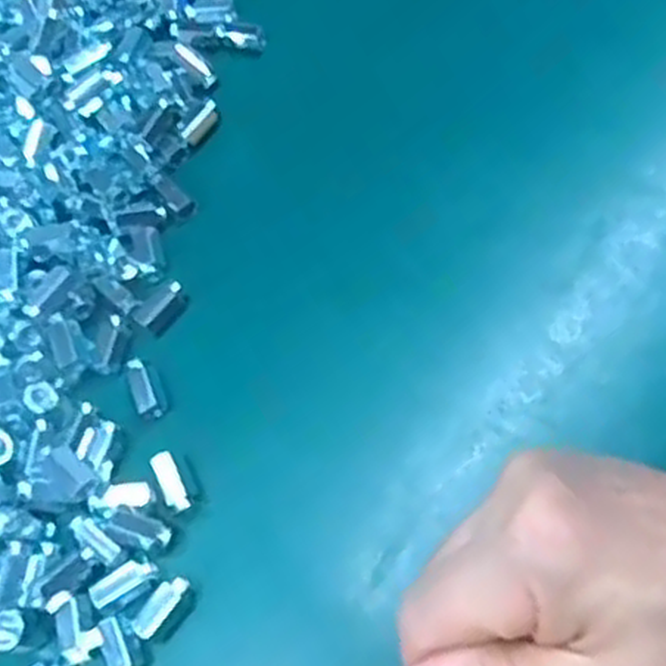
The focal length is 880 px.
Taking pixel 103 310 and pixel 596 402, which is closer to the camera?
pixel 596 402

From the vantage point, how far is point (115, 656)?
314mm

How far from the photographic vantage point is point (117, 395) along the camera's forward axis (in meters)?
0.346

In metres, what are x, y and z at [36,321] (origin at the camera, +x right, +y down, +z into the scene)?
(-0.110, -0.005, 0.347)

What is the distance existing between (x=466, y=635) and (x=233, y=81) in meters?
0.262

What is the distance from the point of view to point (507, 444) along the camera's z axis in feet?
1.072

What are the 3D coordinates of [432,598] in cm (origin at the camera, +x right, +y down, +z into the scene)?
(2.7, 7.1, 24.5)

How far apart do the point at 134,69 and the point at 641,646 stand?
0.996 ft

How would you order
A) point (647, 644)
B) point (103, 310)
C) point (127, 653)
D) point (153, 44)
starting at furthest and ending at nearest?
point (153, 44) → point (103, 310) → point (127, 653) → point (647, 644)

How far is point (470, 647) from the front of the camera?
236 mm

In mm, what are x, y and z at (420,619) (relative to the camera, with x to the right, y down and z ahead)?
(24, 76, 245)

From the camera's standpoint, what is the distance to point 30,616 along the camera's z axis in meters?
0.318

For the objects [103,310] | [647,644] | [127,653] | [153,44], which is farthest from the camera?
[153,44]

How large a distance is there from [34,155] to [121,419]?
12.2cm

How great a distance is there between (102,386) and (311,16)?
195 millimetres

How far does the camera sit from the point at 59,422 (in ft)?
1.118

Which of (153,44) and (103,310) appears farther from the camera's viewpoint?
(153,44)

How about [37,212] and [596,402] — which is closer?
[596,402]

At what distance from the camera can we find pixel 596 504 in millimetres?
233

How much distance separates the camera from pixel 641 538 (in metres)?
0.227

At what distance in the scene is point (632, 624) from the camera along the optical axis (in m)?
0.220

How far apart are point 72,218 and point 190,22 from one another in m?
0.109

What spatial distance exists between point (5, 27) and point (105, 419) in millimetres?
194
